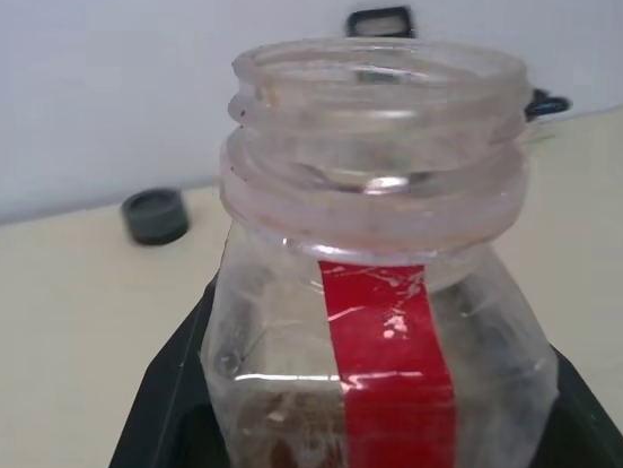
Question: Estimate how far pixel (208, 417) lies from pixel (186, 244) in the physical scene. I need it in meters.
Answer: approx. 0.395 meters

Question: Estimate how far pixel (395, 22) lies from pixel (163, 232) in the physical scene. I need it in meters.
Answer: approx. 0.350 meters

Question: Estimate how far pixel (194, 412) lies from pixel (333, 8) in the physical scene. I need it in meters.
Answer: approx. 0.527 meters

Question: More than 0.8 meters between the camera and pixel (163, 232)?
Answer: no

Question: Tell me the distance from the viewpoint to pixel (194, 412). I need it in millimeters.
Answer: approx. 61 millimeters

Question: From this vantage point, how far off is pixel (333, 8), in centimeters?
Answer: approx. 50.5 centimeters

